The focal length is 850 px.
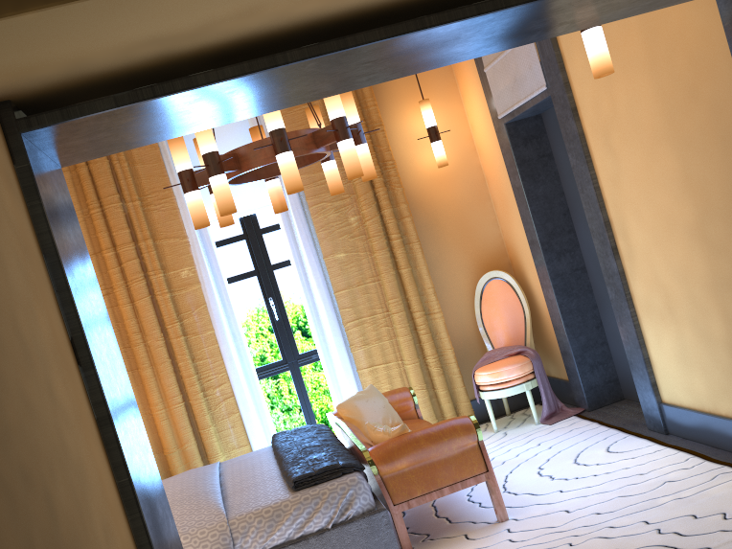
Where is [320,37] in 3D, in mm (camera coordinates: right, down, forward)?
(-132, -691, 2499)

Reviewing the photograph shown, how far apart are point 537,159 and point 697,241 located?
2.04 m

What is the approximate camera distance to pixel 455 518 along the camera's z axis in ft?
15.4

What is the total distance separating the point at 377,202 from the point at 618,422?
239 cm

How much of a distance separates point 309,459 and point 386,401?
48.2 inches

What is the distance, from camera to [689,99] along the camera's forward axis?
391cm

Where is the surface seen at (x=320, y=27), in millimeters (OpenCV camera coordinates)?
(-127, -690, 2391)

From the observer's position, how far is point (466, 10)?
7.93 feet

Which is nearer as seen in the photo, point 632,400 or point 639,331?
point 639,331

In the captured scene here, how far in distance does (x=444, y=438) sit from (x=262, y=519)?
0.99 meters

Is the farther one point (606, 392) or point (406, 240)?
point (406, 240)

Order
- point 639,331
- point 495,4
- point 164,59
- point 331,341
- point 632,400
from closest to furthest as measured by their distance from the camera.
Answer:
point 164,59, point 495,4, point 639,331, point 632,400, point 331,341

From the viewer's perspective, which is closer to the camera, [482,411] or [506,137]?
[506,137]

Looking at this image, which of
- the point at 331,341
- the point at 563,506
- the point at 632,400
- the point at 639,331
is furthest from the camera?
the point at 331,341

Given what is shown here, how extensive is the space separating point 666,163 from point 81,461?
3.33 meters

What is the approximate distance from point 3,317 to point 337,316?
497 cm

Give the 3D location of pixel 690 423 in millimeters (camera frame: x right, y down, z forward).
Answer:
(1830, 838, 4742)

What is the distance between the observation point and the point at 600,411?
602cm

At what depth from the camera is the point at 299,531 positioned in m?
4.08

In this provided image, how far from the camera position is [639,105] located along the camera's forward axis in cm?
434

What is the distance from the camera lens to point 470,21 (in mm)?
2456

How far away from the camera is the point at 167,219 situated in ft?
20.5

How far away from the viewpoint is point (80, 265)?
2.52 metres
